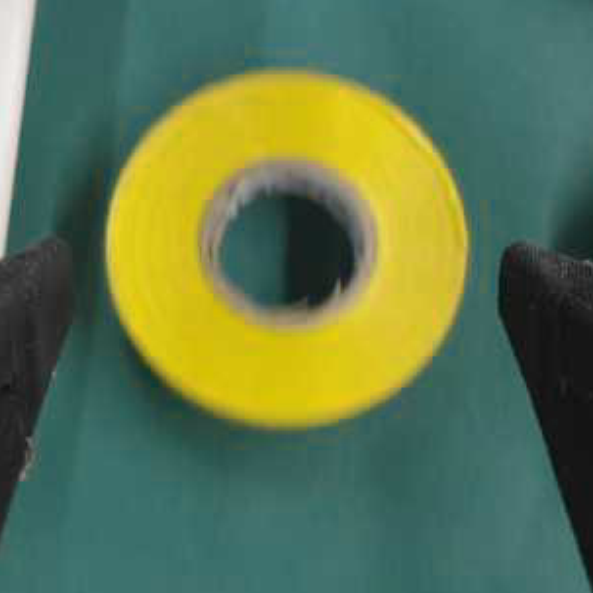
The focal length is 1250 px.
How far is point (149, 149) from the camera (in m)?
0.253
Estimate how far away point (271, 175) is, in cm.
26.0
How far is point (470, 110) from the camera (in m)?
0.279
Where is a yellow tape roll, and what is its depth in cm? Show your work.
Pixel: (312, 134)
Opposite edges: (106, 249), (466, 249)
Span in the image = 466 - 106 = 360 px
Physical span ≈ 7.2 cm
Distance from the camera = focal length × physical span / span in the image = 1250 × 7.2 / 360 = 25.0 cm
